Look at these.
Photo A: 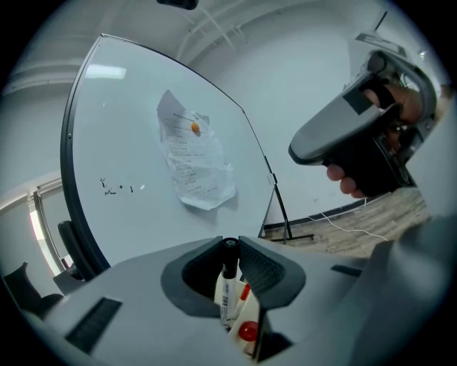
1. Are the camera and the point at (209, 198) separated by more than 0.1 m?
Yes.
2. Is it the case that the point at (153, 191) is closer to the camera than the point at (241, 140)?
Yes.
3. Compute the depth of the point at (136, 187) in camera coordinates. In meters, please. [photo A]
0.134 m.
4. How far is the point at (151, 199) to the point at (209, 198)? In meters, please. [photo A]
0.133 m.
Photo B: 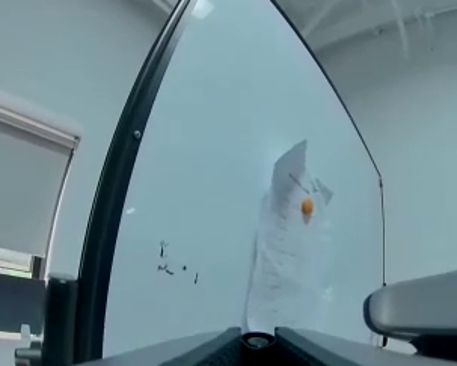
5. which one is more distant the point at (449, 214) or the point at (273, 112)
The point at (449, 214).
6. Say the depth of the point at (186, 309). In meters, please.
0.179 m.
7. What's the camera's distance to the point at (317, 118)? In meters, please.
0.480 m.
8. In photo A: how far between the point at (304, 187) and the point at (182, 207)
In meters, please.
1.579 m.
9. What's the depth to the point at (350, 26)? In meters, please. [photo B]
1.853 m.
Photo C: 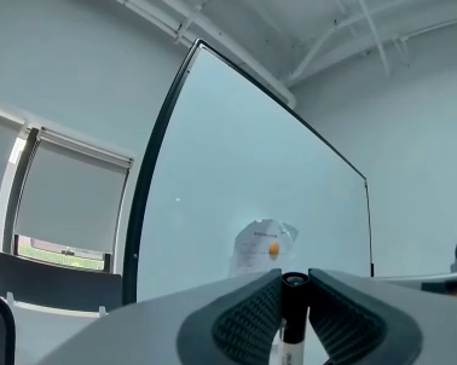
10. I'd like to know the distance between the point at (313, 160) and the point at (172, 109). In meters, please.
0.478 m.
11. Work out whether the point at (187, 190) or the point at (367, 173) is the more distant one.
The point at (367, 173).
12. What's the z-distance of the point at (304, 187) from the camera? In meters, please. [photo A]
1.309 m.
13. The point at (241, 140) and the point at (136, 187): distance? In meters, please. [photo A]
0.589 m.
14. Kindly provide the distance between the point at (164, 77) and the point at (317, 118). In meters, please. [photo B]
0.373 m.
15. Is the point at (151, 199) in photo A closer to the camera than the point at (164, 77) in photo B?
Yes.
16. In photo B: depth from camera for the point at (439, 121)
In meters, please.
1.248 m.
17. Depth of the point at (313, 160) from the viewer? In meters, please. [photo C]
0.589 m.
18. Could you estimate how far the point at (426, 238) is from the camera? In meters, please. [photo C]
0.769 m.
